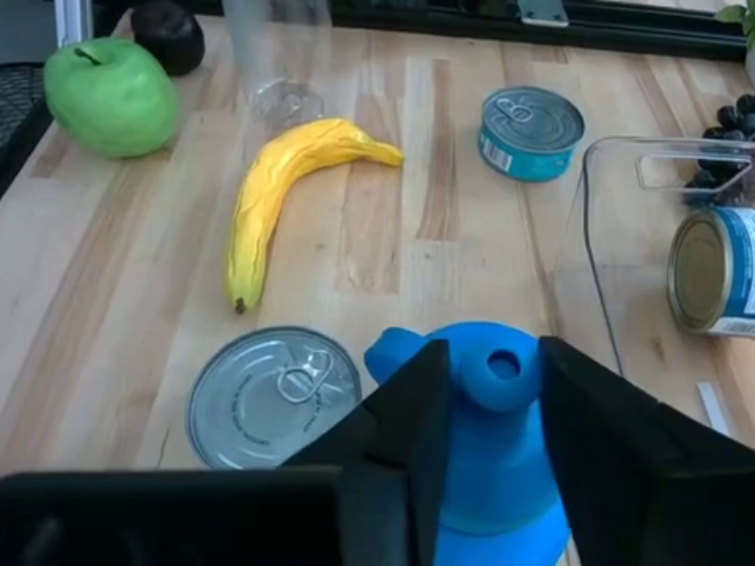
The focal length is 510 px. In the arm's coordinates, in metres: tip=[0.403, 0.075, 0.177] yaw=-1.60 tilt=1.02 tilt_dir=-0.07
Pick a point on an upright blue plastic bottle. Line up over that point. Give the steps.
Upright blue plastic bottle: at (482, 458)
Spot straight below the gripper: (504, 366)
Error right in the picture ≈ -0.004 m
Error up in the picture ≈ -0.018 m
Picture right, in the arm's axes = (cos(yaw), sin(yaw)) = (cos(-1.60), sin(-1.60)) = (-0.029, -1.000)
Picture up, in the arm's axes = (-sin(yaw), cos(yaw)) = (1.000, -0.029)
Move = error right × picture right + error up × picture up = -0.004 × (-0.029, -1.000) + (-0.018) × (1.000, -0.029) = (-0.018, 0.005) m
Target = tip + move = (0.403, 0.075) + (-0.018, 0.005) = (0.385, 0.080) m
Length of the move = √((-0.018)² + 0.005²) = 0.019 m
Lined up already (within 0.02 m)? 0.019 < 0.02, so yes
